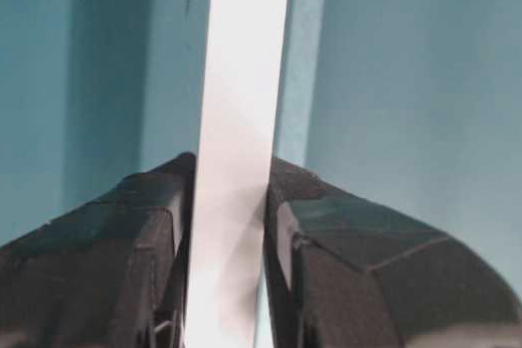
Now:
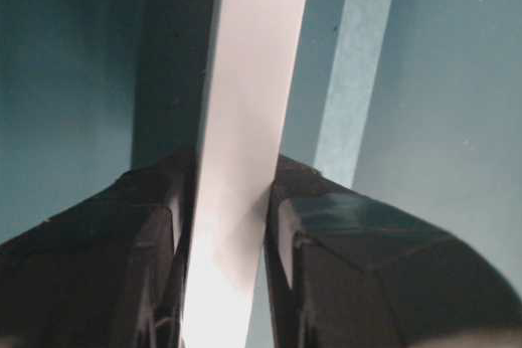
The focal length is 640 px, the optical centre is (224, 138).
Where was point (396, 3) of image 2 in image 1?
[322, 32]
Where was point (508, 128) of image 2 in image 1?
[401, 107]
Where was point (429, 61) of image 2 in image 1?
[346, 66]
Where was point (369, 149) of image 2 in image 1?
[315, 124]
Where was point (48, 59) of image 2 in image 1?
[118, 70]
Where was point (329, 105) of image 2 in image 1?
[287, 95]
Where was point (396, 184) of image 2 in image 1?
[335, 147]
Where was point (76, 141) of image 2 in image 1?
[134, 121]
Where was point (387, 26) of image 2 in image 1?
[318, 46]
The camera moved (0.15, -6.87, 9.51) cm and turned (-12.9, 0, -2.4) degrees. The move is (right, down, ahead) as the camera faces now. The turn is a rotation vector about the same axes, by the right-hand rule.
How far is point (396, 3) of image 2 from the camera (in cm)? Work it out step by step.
Same point in image 1: (322, 32)
Lens distortion: small
Corrected for the turn = (322, 32) rotated by (12.9, 0, 2.4) degrees = (336, -120)
Parallax in y = -120 − 3 = -123 px
Pixels from centre = -120 − 138 = -258 px
Depth = (focal length × move down − pixels from centre × move ahead) / parallax = (640 × (-6.87) − (-258) × 9.51) / (-123) = (-4396.8 − (-2453.58)) / (-123) = -1943.22 / (-123) = 15.8 cm
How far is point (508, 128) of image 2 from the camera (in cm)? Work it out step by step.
Same point in image 1: (401, 107)
Lens distortion: small
Corrected for the turn = (401, 107) rotated by (12.9, 0, 2.4) degrees = (412, -34)
Parallax in y = -34 − 128 = -162 px
Pixels from centre = -34 − 138 = -172 px
Depth = (focal length × move down − pixels from centre × move ahead) / parallax = (640 × (-6.87) − (-172) × 9.51) / (-162) = (-4396.8 − (-1635.72)) / (-162) = -2761.08 / (-162) = 17.0 cm
